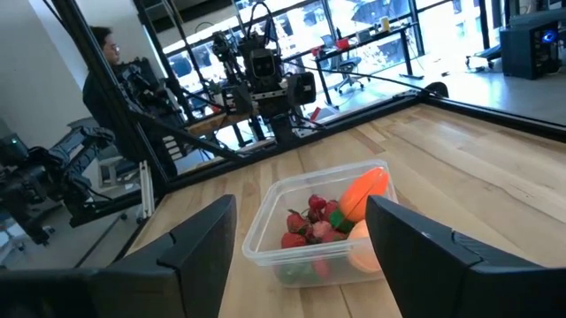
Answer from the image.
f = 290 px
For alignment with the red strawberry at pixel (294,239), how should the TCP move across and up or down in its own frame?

0.4 cm to the right / 15.5 cm down.

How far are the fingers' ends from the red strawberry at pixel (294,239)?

24.8 cm.

